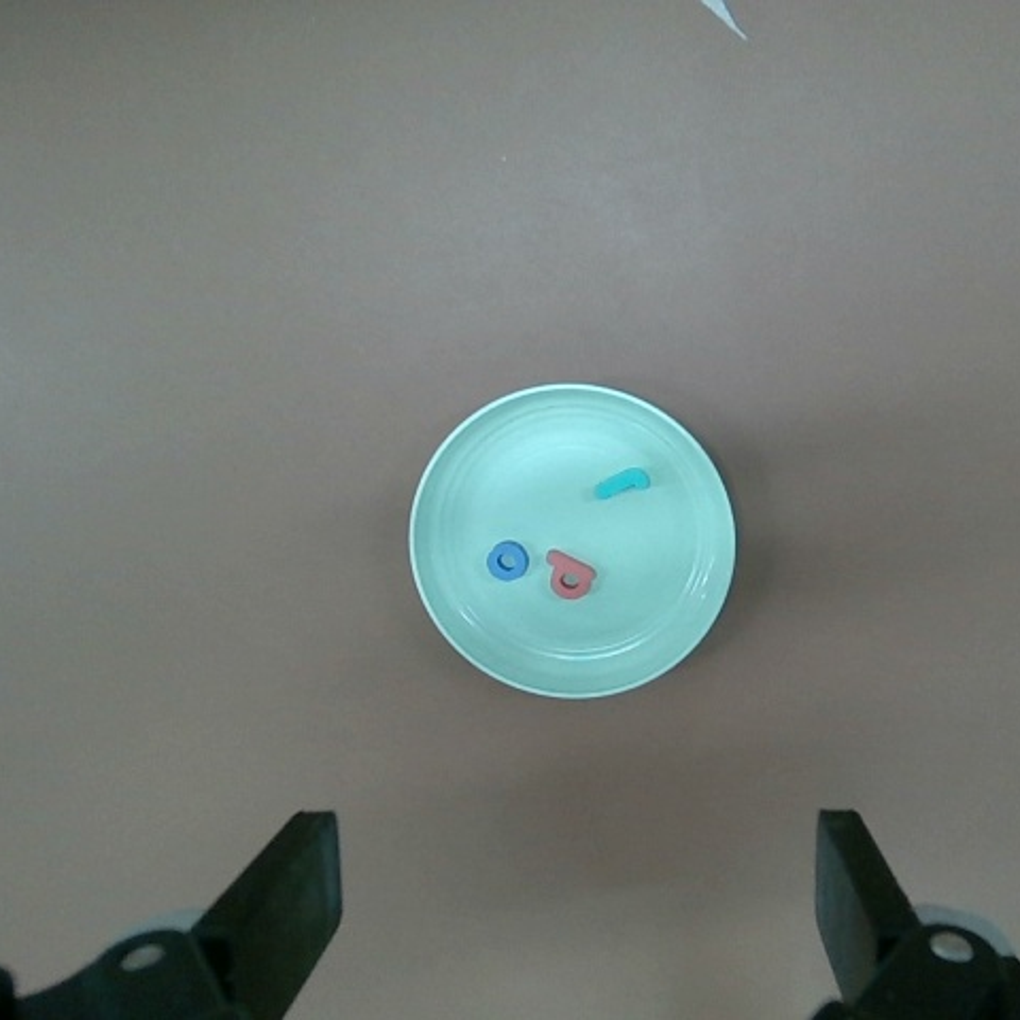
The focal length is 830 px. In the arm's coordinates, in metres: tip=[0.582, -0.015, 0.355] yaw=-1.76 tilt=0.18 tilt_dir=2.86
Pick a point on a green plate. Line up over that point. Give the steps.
Green plate: pixel (579, 472)
Spot straight below the gripper: (623, 467)
Offset right in the picture ≈ -0.028 m
Offset up in the picture ≈ -0.003 m
Picture right, in the arm's axes = (cos(yaw), sin(yaw)) = (cos(-1.76), sin(-1.76)) = (-0.188, -0.982)
Picture up, in the arm's axes = (-sin(yaw), cos(yaw)) = (0.982, -0.188)
Move = offset right · picture right + offset up · picture up = -0.028 · (-0.188, -0.982) + (-0.003) · (0.982, -0.188) = (0.002, 0.028) m
Goal = tip + move = (0.582, -0.015) + (0.002, 0.028) = (0.584, 0.013) m
Distance to move = √(0.002² + 0.028²) = 0.028 m
Already lined up (within 0.02 m)? 0.028 ≥ 0.02, so no
